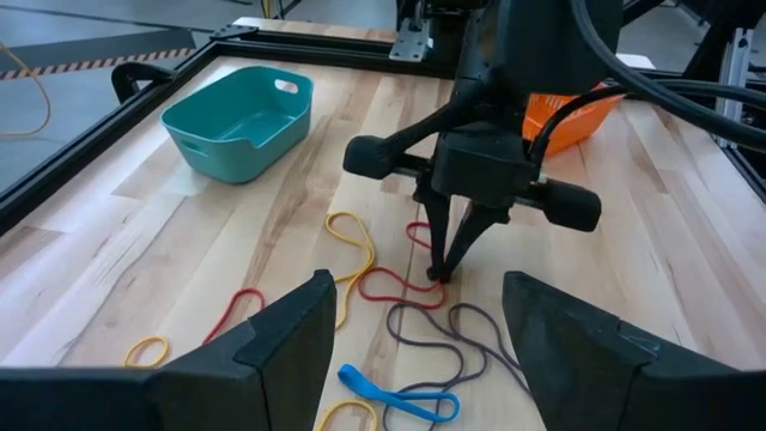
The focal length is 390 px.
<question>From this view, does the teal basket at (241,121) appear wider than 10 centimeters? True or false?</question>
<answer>true</answer>
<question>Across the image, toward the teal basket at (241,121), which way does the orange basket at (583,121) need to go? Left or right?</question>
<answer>left</answer>
